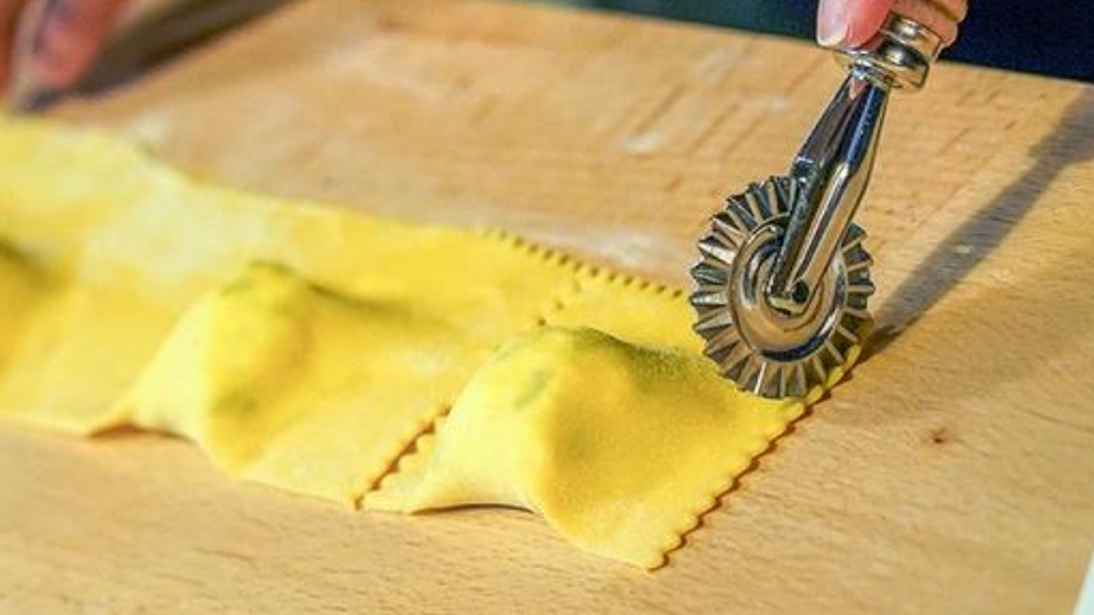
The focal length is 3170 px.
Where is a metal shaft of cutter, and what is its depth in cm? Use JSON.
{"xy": [844, 157], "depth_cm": 51.4}
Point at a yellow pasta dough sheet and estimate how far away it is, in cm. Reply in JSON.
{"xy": [185, 309], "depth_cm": 61.0}
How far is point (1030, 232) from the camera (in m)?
0.53
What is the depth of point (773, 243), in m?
0.52
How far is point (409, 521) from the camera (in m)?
0.54
